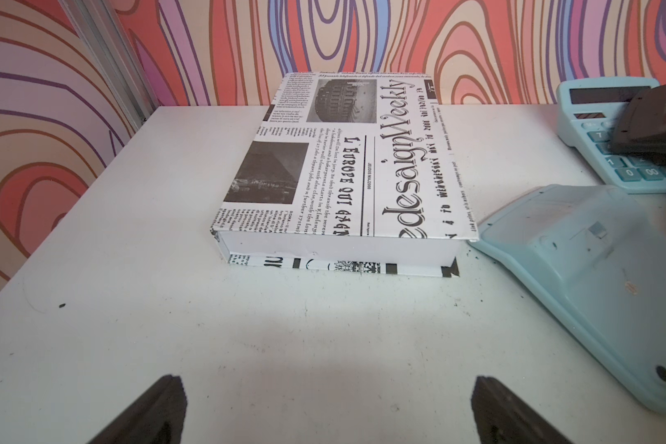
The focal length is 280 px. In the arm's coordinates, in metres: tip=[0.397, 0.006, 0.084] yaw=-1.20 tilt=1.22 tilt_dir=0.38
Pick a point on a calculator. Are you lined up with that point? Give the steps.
Calculator: at (592, 99)
Going straight down, the gripper lands at: (344, 436)
Error right in the image ~ 0.286 m
Error up in the image ~ 0.297 m
Image right, in the arm's axes = (cos(yaw), sin(yaw)) = (cos(-1.20), sin(-1.20)) = (0.362, -0.932)
Image up, in the arm's axes = (-sin(yaw), cos(yaw)) = (0.932, 0.362)
Move = error right * image right + error up * image up = 0.286 * (0.362, -0.932) + 0.297 * (0.932, 0.362) = (0.380, -0.159) m
Goal = tip + move = (0.397, 0.006) + (0.380, -0.159) = (0.777, -0.153) m
Distance to move = sqrt(0.380**2 + (-0.159)**2) = 0.412 m
Lined up (within 0.02 m)? 0.412 >= 0.02, so no
